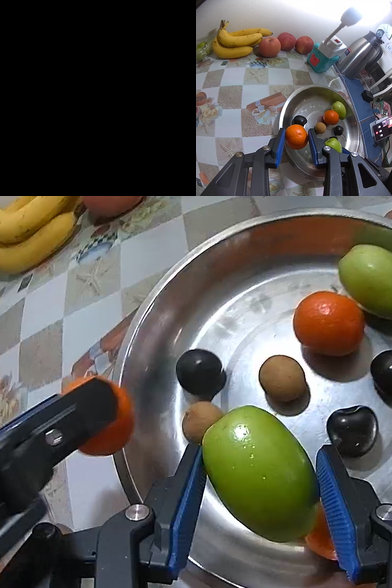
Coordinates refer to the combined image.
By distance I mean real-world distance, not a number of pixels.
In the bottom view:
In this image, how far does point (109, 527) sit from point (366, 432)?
0.122 m

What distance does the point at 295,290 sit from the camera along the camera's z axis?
19.5 centimetres

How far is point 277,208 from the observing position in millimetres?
225

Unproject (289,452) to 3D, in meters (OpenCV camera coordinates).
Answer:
(0.030, 0.020, 0.101)

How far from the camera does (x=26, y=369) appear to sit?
28.0cm

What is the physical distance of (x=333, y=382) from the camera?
0.558 ft

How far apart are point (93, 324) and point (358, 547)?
0.250 meters

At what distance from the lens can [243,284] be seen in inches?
8.13

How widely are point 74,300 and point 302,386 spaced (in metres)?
0.224

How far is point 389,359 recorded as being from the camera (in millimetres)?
143

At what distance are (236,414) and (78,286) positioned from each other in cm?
24.1

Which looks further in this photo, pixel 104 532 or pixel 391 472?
pixel 391 472

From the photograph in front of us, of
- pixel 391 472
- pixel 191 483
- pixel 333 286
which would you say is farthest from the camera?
pixel 333 286

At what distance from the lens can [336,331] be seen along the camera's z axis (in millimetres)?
146

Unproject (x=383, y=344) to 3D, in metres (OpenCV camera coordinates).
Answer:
(0.110, -0.027, 0.163)

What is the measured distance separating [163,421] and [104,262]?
6.94 inches

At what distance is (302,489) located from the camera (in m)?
0.098

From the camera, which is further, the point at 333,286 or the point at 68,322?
the point at 68,322

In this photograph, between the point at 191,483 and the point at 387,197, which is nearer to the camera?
the point at 191,483

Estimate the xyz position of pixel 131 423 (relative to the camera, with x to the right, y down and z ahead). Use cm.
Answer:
(-2.8, 1.4, 13.6)

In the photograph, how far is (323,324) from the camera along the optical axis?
148mm

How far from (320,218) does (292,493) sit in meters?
0.171

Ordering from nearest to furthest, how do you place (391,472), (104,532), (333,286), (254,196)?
(104,532), (391,472), (333,286), (254,196)
